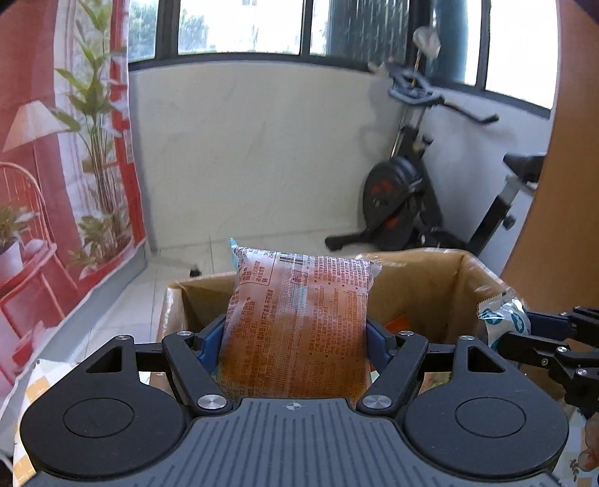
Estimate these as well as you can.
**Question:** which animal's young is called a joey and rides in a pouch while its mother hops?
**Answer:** A kangaroo's young is called a joey.

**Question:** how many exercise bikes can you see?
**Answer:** There is one exercise bike.

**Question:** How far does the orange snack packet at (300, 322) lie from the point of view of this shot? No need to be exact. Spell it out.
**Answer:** One hundred fourteen millimetres

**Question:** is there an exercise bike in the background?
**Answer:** Yes, near the wall.

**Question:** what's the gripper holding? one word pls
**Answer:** Packet

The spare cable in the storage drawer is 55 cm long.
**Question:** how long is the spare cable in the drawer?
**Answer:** 55 cm

